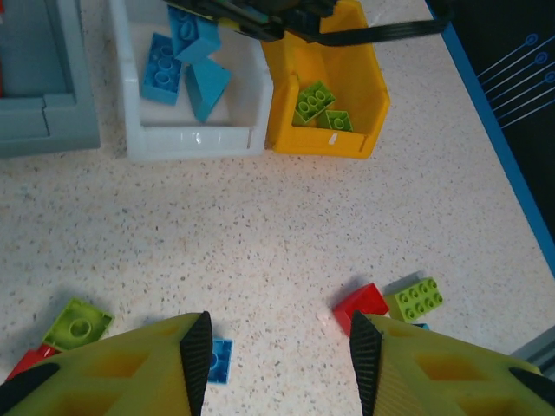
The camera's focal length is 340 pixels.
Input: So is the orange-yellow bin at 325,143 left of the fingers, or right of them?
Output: right
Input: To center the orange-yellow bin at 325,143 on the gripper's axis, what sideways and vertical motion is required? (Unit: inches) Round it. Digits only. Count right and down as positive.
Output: (2, 1)
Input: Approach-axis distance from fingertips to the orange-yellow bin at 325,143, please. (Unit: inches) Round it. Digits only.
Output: 11
